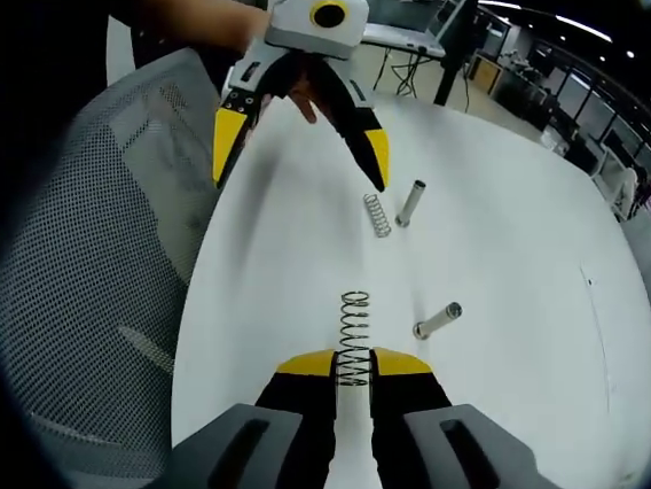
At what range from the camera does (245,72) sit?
0.136 m

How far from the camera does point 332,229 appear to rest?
0.243 m

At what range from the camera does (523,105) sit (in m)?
2.850

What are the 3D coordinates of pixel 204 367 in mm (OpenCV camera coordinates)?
(-98, 97, 158)

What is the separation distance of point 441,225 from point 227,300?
0.786 feet

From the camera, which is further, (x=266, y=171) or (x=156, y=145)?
(x=266, y=171)

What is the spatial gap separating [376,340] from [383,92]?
1.809 feet

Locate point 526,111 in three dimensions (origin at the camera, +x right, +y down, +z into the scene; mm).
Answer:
(3851, -2632, 2956)

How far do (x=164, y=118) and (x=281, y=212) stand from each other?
17.7cm

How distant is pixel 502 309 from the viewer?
0.201m

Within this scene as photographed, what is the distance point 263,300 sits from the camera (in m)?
0.196

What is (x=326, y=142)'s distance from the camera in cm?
33.1

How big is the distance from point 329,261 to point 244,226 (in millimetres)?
93

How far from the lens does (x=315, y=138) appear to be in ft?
1.106

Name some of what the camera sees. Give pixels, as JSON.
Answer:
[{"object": "mesh chair", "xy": [96, 285]}]

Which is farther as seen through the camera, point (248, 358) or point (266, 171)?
point (266, 171)

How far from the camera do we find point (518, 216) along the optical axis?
0.288 m

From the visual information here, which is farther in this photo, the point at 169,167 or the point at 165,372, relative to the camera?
the point at 169,167
